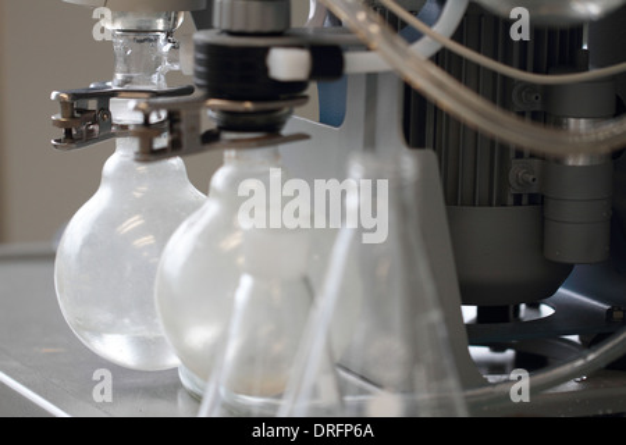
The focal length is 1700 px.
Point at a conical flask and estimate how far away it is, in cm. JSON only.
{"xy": [387, 312], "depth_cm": 93.3}
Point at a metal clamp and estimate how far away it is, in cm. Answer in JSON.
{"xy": [209, 138], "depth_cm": 104.3}
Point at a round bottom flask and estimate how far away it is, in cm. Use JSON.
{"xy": [124, 259], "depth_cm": 116.3}
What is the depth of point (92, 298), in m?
1.164
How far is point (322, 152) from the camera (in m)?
1.220
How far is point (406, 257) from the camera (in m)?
0.928
